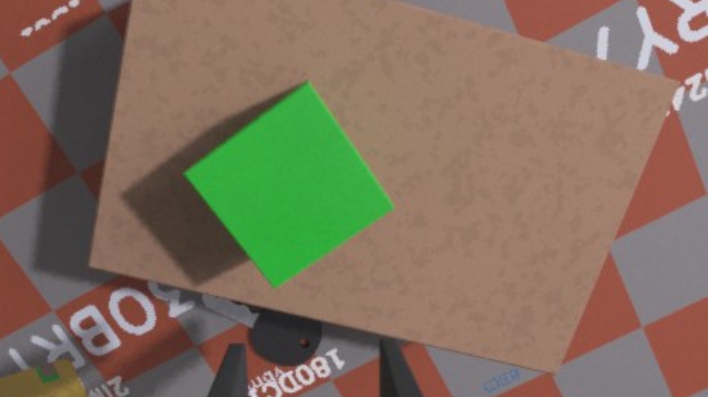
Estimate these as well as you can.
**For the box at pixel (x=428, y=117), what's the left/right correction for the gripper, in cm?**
3.0 right

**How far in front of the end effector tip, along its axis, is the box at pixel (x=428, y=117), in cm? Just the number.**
2.8

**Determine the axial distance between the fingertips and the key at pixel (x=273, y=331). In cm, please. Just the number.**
8.2

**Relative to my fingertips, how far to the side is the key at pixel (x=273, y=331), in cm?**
1.5 left

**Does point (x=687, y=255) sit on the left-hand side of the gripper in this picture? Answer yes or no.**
No.

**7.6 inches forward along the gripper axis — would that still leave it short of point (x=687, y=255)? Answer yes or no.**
No.

